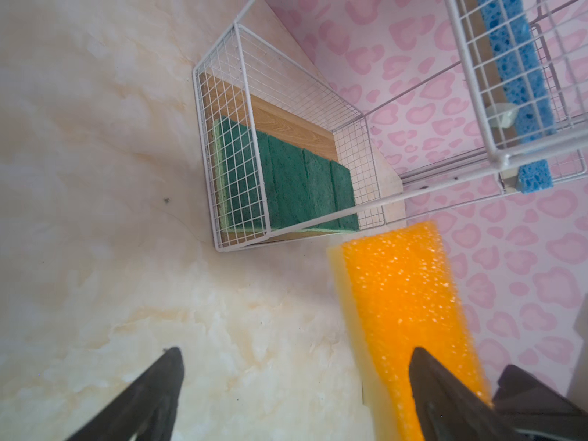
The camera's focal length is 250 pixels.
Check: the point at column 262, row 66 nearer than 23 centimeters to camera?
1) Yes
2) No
2)
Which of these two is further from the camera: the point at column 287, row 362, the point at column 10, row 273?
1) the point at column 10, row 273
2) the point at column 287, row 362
2)
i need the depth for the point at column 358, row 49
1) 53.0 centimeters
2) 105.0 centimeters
1)
